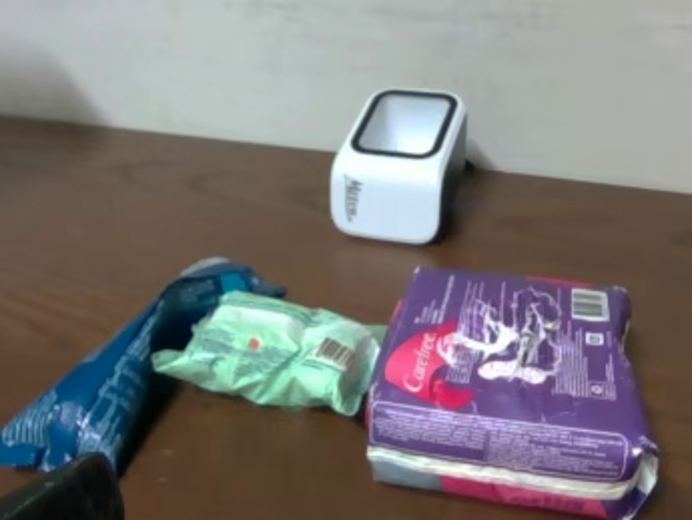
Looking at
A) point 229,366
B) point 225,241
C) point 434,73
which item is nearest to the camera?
point 229,366

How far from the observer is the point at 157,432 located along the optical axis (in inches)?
13.72

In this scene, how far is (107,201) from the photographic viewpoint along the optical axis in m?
0.613

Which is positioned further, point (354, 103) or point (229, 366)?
point (354, 103)

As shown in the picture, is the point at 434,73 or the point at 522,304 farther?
the point at 434,73

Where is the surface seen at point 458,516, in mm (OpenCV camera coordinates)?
(50, 114, 282)

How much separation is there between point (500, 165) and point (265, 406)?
0.356m

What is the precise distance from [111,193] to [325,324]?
0.347m

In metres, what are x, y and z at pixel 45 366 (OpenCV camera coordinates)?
(-0.174, 0.063, 0.408)

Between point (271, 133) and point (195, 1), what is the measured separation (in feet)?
0.473

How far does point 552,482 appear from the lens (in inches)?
10.40

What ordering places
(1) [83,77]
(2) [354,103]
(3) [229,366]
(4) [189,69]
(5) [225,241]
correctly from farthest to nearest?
(1) [83,77]
(4) [189,69]
(2) [354,103]
(5) [225,241]
(3) [229,366]

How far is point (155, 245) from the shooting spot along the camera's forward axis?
53.1cm

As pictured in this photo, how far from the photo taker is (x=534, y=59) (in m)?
0.547

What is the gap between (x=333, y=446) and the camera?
0.328m

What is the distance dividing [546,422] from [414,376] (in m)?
0.060

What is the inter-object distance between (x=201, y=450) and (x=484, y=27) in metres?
0.414

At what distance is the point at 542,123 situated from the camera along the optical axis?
0.570m

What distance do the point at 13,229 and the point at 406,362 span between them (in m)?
0.418

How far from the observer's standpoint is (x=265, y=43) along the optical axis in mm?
656

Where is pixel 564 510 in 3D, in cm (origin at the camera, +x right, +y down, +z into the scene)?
(9.6, 11.0, 27.2)

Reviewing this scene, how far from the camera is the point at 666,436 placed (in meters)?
0.308
